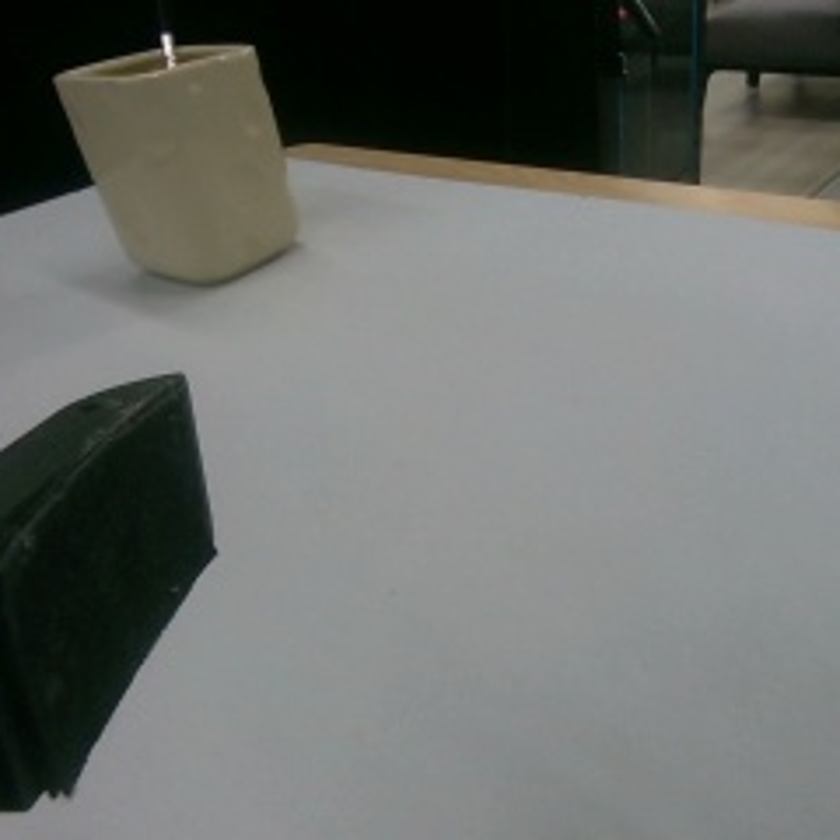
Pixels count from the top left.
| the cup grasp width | 0.10 meters |
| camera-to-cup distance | 0.36 meters |
